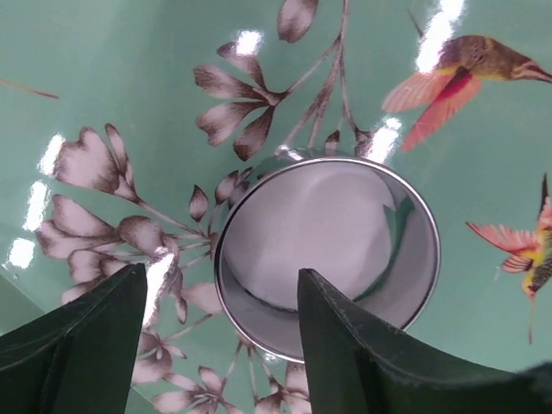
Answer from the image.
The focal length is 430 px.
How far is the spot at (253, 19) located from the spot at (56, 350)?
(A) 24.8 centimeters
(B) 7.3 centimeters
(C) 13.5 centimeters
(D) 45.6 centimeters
C
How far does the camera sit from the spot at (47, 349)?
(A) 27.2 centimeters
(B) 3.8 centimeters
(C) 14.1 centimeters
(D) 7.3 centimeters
D
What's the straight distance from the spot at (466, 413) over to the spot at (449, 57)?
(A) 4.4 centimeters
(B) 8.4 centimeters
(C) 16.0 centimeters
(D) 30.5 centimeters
C
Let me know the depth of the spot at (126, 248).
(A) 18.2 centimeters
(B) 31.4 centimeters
A
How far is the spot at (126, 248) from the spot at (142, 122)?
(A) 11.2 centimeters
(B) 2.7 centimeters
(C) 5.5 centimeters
C
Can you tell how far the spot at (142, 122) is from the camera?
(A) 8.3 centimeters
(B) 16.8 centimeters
B
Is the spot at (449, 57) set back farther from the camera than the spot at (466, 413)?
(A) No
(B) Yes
B
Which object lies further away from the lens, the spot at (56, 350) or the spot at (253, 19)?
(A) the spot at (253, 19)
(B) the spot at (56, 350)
A
